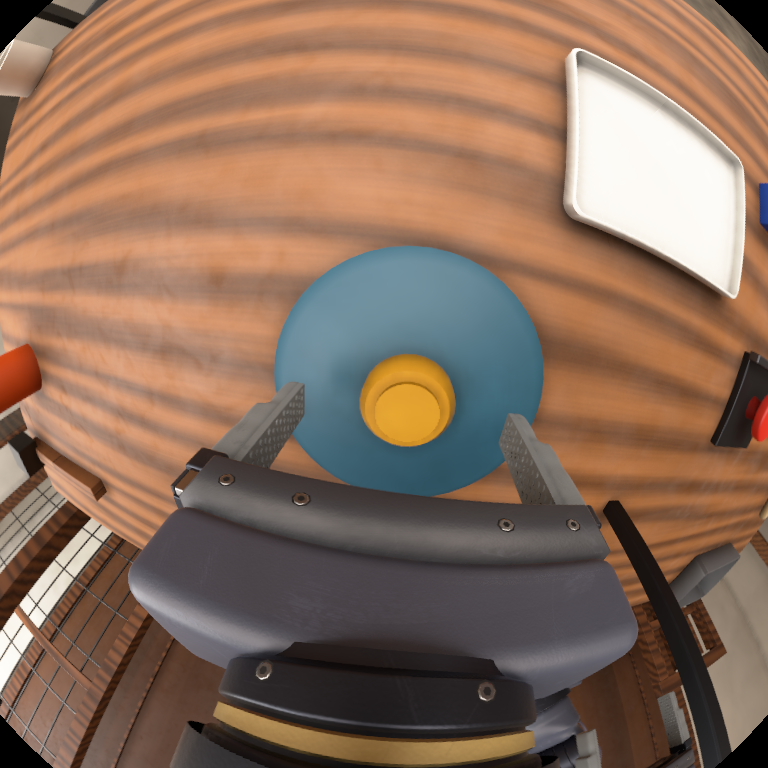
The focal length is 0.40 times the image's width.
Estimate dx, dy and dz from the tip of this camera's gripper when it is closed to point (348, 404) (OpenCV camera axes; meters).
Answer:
(-0.034, -0.004, 0.030)

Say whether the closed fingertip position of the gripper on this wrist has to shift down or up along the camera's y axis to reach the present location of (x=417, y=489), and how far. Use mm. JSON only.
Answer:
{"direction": "down", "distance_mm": 61}

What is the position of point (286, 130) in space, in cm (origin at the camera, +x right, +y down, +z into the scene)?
(-6.4, -16.6, 14.4)

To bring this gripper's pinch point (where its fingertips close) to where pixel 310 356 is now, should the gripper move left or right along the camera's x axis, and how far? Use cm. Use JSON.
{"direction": "left", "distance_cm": 5.6}

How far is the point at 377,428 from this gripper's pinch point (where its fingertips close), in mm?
23

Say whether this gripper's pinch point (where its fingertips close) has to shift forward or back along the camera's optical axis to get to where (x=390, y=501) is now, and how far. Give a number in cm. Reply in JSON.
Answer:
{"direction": "back", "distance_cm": 9.2}

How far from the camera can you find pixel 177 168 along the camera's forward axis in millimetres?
154

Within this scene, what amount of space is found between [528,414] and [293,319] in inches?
6.34

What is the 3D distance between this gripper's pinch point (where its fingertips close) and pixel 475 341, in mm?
59

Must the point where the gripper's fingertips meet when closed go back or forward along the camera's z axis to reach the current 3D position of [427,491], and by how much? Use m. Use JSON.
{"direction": "forward", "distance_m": 0.053}

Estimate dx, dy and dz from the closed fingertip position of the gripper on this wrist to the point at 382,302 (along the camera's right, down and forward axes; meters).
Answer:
(-0.012, -0.062, 0.004)

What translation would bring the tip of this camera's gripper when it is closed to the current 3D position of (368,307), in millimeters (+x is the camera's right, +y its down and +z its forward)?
(-20, -60, 5)

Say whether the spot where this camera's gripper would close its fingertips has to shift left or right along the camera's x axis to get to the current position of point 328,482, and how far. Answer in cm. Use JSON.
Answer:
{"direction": "left", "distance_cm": 2.6}

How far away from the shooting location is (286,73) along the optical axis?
0.407 feet

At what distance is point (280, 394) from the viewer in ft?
0.472

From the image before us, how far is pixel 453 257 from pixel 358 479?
0.534 feet

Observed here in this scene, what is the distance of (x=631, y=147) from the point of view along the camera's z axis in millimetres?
117

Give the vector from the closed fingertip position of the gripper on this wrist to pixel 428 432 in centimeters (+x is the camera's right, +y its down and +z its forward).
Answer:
(1.4, 1.1, 0.8)

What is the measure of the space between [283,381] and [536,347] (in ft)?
0.529

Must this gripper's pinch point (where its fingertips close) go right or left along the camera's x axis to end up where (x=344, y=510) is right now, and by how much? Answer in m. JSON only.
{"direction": "left", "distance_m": 0.020}
